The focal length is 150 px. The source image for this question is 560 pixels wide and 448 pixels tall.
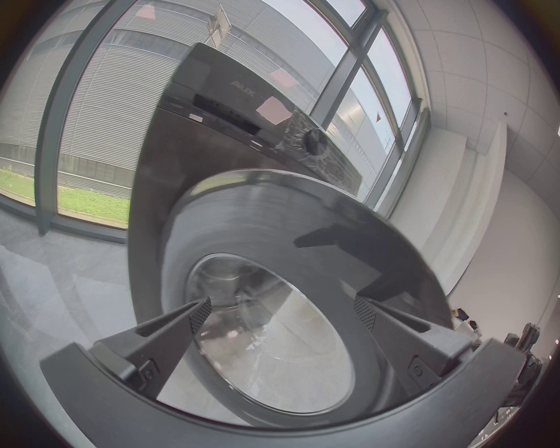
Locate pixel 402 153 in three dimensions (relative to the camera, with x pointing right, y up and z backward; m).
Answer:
(1.718, 0.987, -1.641)

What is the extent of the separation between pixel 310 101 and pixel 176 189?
1.101 metres

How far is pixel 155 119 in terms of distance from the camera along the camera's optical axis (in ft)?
0.484

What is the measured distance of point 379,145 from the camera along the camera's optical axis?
1461mm

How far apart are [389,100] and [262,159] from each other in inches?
71.01

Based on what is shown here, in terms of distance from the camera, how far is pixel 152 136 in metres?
0.158

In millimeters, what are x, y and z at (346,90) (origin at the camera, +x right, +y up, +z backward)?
(467, 925, -783)

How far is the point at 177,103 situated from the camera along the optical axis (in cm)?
15.2

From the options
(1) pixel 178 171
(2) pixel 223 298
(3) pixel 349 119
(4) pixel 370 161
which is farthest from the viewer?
(4) pixel 370 161

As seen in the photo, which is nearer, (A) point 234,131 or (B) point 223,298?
(A) point 234,131

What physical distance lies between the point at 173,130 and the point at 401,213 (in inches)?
97.28

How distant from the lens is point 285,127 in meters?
0.250

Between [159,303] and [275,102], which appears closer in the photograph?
[275,102]

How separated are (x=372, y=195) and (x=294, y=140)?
2.024m

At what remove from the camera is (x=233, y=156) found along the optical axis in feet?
0.779

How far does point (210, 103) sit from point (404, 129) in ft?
8.071

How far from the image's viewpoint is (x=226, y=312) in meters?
0.465

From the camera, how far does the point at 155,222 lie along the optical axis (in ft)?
0.718

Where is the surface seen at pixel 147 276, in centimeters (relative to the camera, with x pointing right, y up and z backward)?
(-27.9, -11.2, -24.7)

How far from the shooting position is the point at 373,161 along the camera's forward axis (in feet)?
4.971

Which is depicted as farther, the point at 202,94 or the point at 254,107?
the point at 254,107

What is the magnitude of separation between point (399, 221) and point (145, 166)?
2.485 metres

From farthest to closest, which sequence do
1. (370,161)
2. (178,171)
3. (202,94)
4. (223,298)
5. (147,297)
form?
(370,161)
(223,298)
(147,297)
(178,171)
(202,94)
